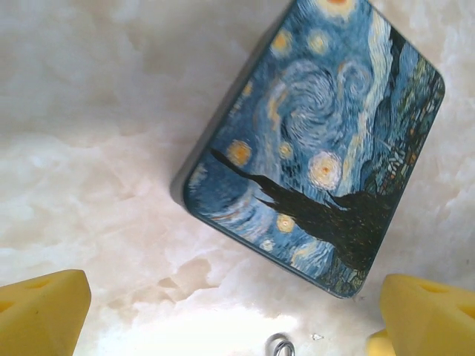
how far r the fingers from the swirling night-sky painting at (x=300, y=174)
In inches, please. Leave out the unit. 4
